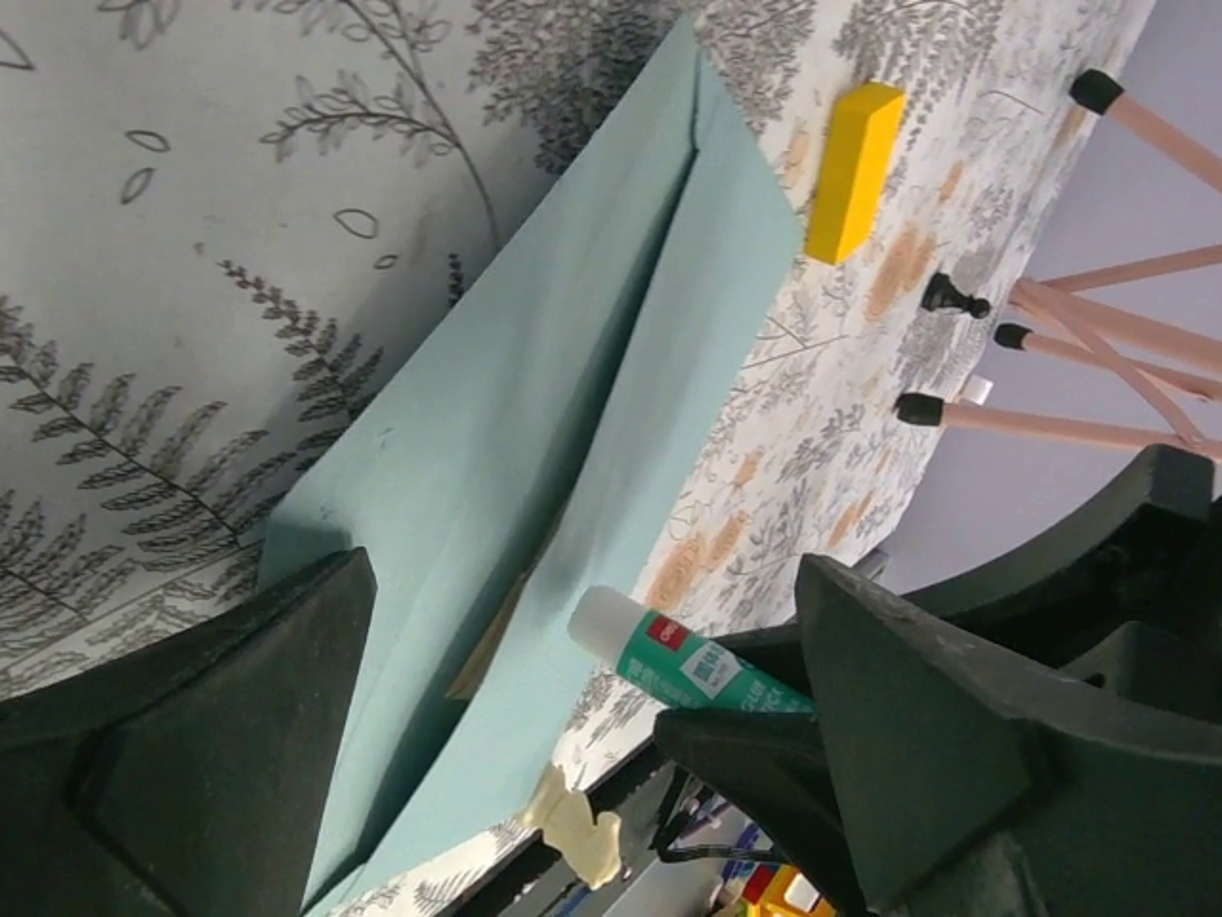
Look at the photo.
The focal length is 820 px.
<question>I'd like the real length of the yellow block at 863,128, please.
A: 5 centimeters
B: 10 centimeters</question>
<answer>A</answer>
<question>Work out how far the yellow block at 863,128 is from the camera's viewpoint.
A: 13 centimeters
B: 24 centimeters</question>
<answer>B</answer>
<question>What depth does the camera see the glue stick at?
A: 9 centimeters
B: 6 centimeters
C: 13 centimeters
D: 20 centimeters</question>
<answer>D</answer>
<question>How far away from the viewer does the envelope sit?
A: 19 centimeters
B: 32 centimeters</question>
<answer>A</answer>
